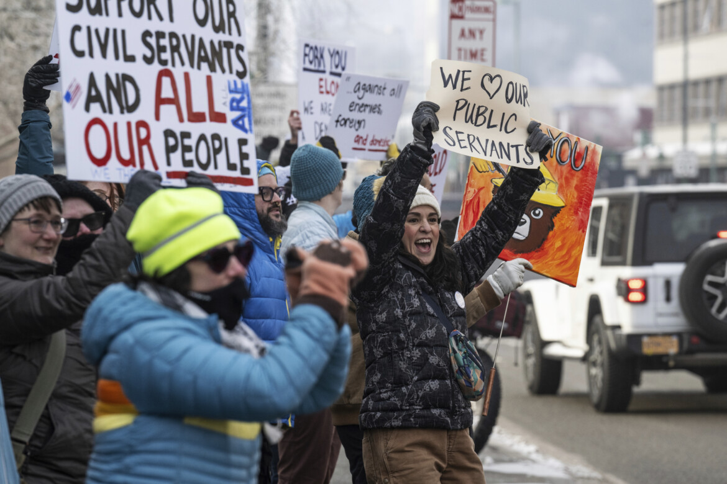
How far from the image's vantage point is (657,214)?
19.5 meters

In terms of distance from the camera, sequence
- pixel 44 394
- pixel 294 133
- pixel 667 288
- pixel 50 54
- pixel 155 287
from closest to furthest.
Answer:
pixel 155 287, pixel 44 394, pixel 50 54, pixel 294 133, pixel 667 288

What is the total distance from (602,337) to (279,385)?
1541cm

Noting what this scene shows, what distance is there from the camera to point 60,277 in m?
6.40

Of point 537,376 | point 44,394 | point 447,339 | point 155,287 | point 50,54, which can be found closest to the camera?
point 155,287

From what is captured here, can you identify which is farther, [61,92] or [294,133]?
[294,133]

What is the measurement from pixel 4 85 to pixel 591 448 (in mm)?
18613

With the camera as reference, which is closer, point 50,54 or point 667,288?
point 50,54

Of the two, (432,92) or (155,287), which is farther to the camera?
(432,92)

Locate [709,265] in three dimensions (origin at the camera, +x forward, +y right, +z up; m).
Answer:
(18.28, 3.08, -0.21)

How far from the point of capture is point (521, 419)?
1981 centimetres

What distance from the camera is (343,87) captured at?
15.7m

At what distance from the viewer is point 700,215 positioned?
19.4 m

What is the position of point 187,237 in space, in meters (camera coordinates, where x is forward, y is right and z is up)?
(4.92, -0.42, 0.01)

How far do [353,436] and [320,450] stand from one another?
767mm

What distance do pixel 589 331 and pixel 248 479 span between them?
53.0ft

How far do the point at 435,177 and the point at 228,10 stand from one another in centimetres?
643

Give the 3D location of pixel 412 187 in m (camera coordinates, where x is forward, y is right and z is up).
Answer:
(7.71, 0.19, 0.20)

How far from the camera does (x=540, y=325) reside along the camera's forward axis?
2320 centimetres

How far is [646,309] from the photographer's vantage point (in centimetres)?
1903

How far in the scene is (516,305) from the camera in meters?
16.3

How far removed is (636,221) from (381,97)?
164 inches

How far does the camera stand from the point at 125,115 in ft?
23.5
